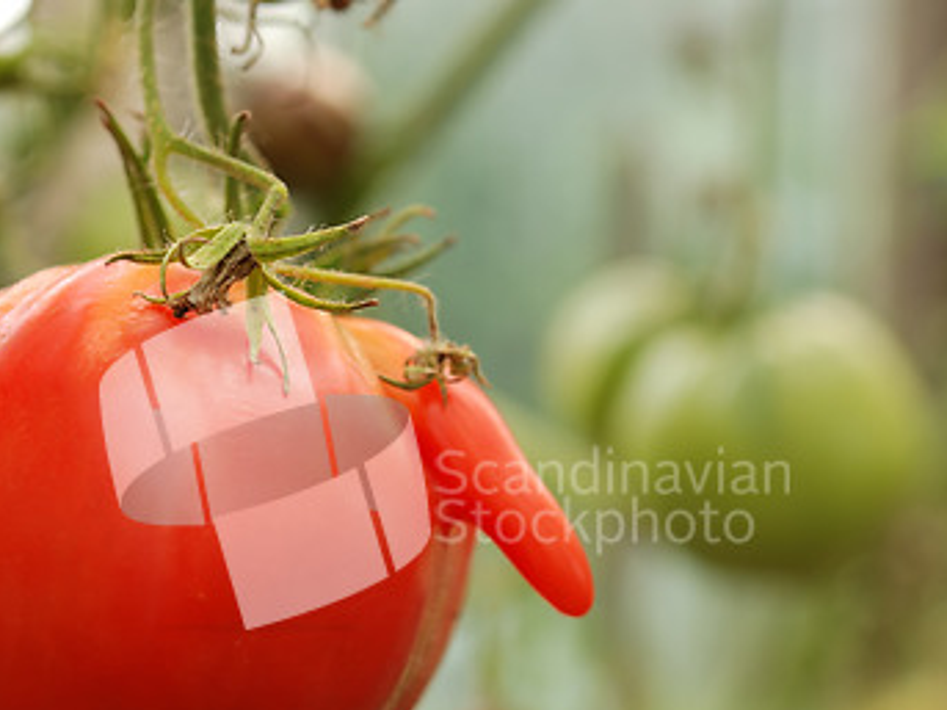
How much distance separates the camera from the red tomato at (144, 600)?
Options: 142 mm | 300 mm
300 mm
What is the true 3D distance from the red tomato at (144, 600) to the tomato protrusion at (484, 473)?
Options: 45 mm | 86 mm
45 mm
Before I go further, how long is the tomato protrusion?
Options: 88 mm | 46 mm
46 mm
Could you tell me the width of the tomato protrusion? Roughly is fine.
13 mm
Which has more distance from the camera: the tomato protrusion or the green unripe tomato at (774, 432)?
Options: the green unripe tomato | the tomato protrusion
the green unripe tomato
